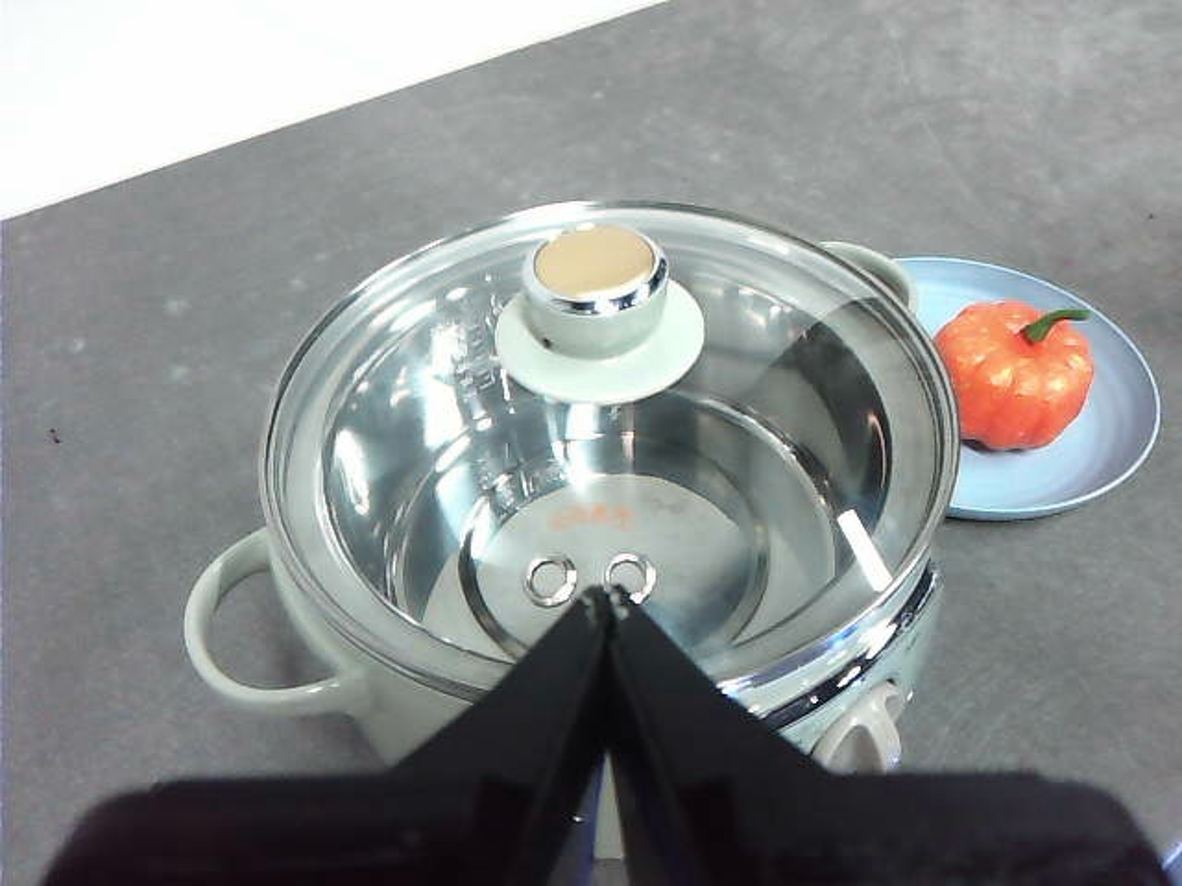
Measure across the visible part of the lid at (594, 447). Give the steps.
Real span ≈ 23.6 cm
Edge pixels: (265, 461), (953, 432)
Span in pixels = √((953 − 265)² + (461 − 432)²) = 689 px
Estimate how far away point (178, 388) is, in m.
0.524
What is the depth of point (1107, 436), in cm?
44.0
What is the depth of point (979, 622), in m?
0.387
